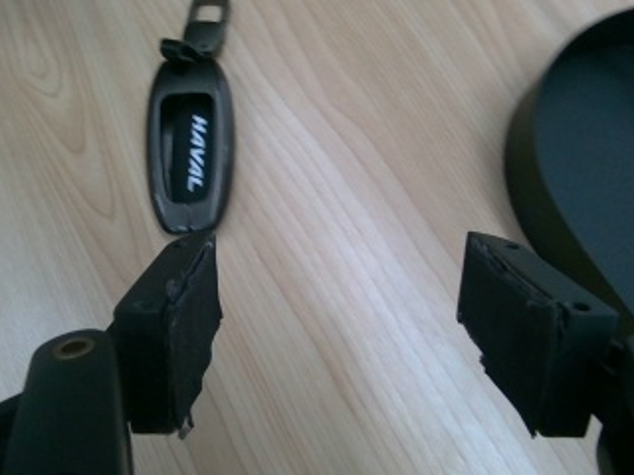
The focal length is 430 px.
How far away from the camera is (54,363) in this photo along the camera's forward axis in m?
0.062

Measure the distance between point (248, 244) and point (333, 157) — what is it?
60 millimetres

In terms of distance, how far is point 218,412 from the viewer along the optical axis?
0.178m

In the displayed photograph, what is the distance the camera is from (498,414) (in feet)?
0.596

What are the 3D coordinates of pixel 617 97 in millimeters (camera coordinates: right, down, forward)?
(155, -72, 226)

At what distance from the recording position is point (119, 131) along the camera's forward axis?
0.211 m

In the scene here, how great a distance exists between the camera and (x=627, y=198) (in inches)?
8.29

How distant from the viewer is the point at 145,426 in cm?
6.8

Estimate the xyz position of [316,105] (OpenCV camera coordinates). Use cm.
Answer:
(-0.1, -6.7, 21.9)

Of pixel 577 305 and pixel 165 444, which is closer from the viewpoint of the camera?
pixel 577 305

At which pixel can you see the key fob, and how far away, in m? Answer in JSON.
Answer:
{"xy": [191, 163], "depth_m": 0.192}

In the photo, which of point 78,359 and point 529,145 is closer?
point 78,359

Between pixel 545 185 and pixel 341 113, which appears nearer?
pixel 545 185

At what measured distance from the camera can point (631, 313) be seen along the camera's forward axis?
0.167 meters

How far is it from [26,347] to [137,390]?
15.2 cm

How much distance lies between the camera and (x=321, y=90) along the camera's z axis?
0.727 ft

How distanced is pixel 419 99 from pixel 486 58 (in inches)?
1.80

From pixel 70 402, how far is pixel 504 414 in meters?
0.177
